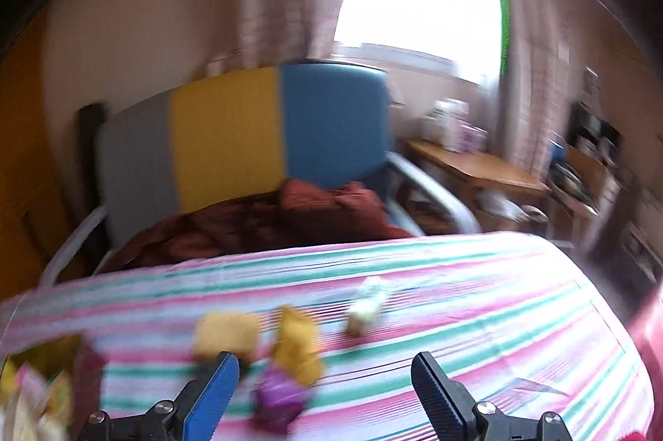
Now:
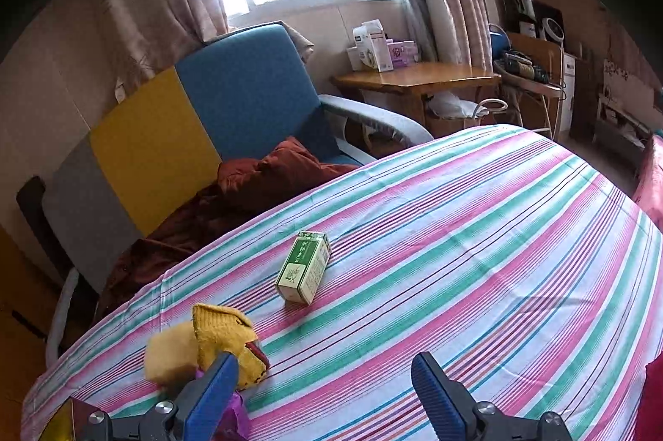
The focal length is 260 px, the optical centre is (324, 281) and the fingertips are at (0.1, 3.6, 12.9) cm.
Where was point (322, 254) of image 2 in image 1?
[384, 300]
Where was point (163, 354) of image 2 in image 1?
[223, 334]
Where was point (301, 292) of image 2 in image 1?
[361, 325]
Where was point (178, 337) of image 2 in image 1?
[241, 324]
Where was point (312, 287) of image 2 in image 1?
[369, 323]
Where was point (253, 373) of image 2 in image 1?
[310, 378]
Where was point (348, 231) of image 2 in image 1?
[404, 289]
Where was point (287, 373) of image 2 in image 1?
[336, 386]
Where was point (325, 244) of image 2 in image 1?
[386, 293]
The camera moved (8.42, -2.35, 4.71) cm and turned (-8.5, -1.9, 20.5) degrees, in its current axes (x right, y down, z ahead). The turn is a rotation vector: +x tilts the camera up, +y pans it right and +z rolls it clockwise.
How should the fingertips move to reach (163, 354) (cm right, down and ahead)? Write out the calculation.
In image 1: (223, 334)
Lens distortion: too large to triangulate
Estimated depth ≈ 22.4 cm
Right of the camera ≈ -16.6 cm
Down from the camera ≈ 7.5 cm
Offset = (right, down, depth) − fingertips = (-16.6, 7.5, 22.4) − (0.1, 3.6, 12.9) = (-16.7, 3.9, 9.5) cm
Would closing now pinch that exact spot? no
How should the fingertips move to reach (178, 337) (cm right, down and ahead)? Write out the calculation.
In image 1: (241, 324)
Lens distortion: too large to triangulate
Estimated depth ≈ 23.1 cm
Right of the camera ≈ -14.8 cm
Down from the camera ≈ 5.7 cm
Offset = (right, down, depth) − fingertips = (-14.8, 5.7, 23.1) − (0.1, 3.6, 12.9) = (-14.9, 2.1, 10.2) cm
Would closing now pinch that exact spot? no
